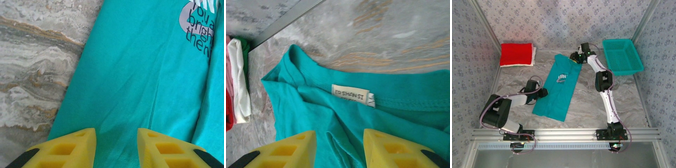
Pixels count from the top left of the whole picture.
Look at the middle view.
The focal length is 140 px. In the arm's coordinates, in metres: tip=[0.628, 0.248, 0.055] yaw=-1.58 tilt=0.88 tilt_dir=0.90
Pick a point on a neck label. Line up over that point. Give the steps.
Neck label: at (352, 95)
Spot straight below the gripper: (356, 129)
Gap right in the image ≈ -0.006 m
Gap up in the image ≈ 0.027 m
Image right, in the arm's axes = (cos(yaw), sin(yaw)) = (cos(-1.58), sin(-1.58)) = (-0.009, -1.000)
Image up, in the arm's axes = (-sin(yaw), cos(yaw)) = (1.000, -0.009)
Move = gap right × image right + gap up × image up = -0.006 × (-0.009, -1.000) + 0.027 × (1.000, -0.009) = (0.027, 0.006) m
Target = tip + move = (0.628, 0.248) + (0.027, 0.006) = (0.655, 0.254) m
Length of the move = √(0.027² + 0.006²) = 0.028 m
Lined up to begin with (within 0.02 m)? 0.028 ≥ 0.02, so no
